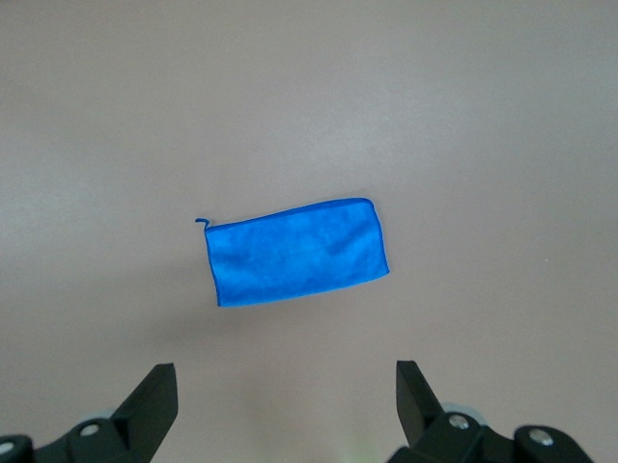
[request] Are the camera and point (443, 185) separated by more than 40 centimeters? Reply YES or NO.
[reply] YES
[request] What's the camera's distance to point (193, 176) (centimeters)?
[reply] Roughly 62.3 centimeters.
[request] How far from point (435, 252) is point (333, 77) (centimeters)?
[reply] I'd say 33.8 centimeters.
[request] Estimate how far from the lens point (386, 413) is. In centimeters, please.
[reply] 67.4 centimeters from the camera.
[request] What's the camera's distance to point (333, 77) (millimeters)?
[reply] Around 604 millimeters.
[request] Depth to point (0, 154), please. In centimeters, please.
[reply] Roughly 61.5 centimeters.
